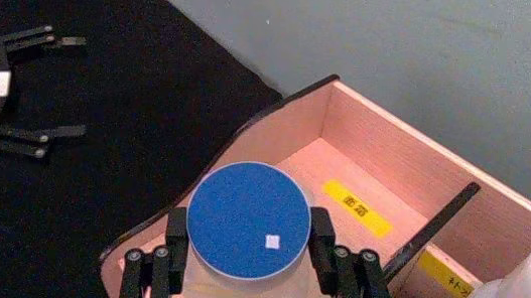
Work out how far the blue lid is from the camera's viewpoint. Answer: Depth: 147 mm.
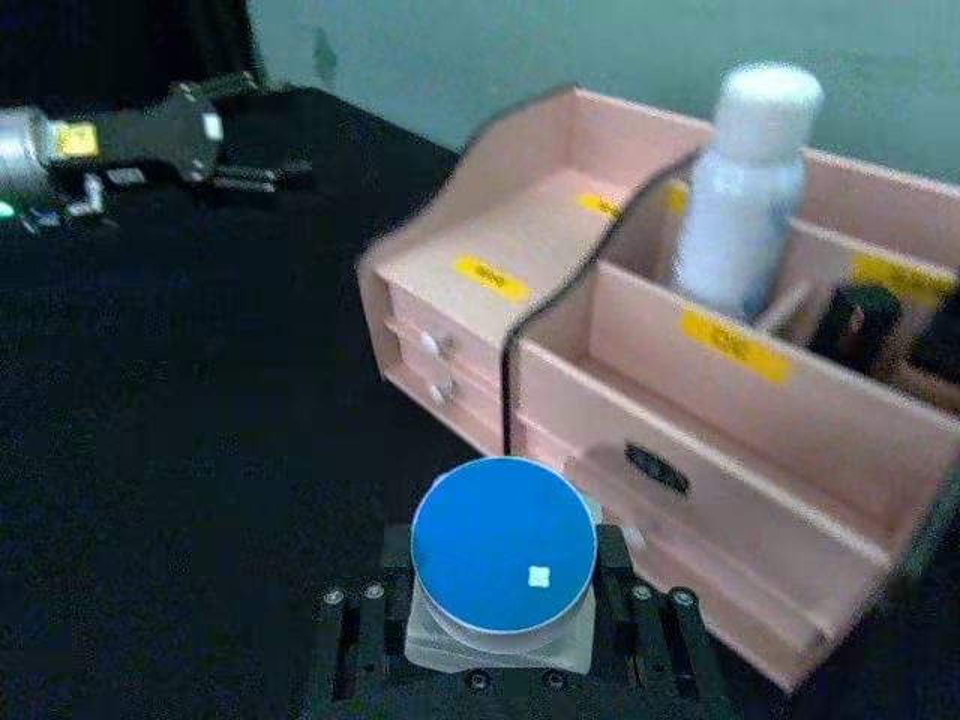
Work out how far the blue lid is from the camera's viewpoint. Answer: Depth: 145 mm.
